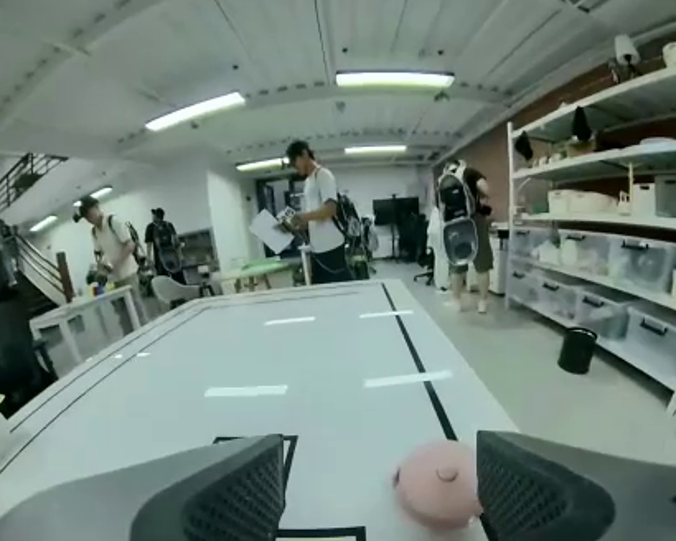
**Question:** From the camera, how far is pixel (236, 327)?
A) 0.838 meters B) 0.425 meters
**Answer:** B

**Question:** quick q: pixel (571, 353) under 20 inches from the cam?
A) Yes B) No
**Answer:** B

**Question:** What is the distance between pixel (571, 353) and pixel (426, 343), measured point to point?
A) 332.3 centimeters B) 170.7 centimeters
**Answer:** B

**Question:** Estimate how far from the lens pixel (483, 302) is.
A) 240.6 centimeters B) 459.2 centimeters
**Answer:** A

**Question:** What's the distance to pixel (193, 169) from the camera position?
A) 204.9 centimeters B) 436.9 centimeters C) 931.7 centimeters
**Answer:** B

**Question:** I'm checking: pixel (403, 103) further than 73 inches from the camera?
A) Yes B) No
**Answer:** A

